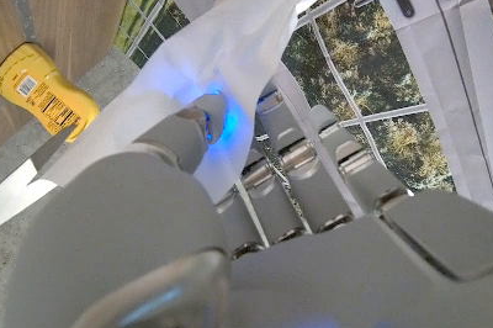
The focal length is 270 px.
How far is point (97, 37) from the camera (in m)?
0.696
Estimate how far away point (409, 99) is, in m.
0.441
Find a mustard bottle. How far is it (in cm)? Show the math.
Position in the image: (42, 90)
Opposite edges: (29, 111), (62, 75)
Span in the image = √((62 − 29)² + (111 − 75)²) = 49 px
True span ≈ 7.9 cm
Distance = focal length × true span / span in the image = 270 × 7.9 / 49 = 43.5 cm
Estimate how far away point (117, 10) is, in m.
0.672
